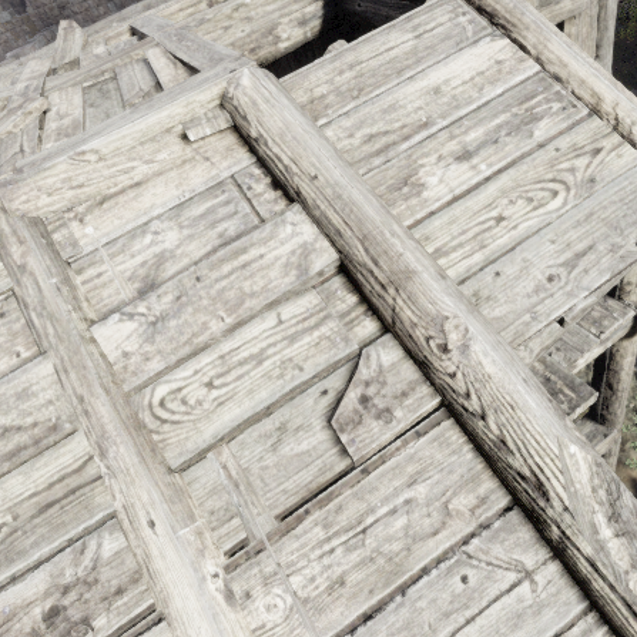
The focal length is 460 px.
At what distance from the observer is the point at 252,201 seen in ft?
11.5

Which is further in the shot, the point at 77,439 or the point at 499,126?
the point at 499,126

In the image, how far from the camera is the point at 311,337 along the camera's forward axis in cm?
314

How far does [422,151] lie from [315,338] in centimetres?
176

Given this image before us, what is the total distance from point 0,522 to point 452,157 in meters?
3.98

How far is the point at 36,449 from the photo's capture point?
3.06 m

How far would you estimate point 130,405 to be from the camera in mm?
3062

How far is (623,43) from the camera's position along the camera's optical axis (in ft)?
46.5

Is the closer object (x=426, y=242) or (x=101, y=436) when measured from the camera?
(x=101, y=436)

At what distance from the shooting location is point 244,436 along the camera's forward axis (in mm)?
3061

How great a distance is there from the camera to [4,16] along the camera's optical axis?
2564cm

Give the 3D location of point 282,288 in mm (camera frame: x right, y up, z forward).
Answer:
(-246, 222, 3179)

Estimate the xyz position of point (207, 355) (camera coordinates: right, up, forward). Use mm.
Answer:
(-745, -234, 3117)

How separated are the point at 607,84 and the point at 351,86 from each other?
2.12 meters

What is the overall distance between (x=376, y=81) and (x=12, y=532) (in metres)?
4.17

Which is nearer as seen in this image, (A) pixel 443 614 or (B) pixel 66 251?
(A) pixel 443 614

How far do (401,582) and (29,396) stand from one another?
8.57ft

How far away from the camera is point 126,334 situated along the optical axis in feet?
10.4

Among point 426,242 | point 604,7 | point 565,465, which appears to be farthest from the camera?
point 604,7

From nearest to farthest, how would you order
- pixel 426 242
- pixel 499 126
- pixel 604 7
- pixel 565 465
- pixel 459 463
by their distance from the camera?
pixel 565 465 → pixel 459 463 → pixel 426 242 → pixel 499 126 → pixel 604 7

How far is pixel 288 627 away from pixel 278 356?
1512 millimetres

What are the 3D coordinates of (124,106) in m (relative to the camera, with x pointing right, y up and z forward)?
(-1.89, 2.08, 4.28)

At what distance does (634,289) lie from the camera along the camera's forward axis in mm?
4535
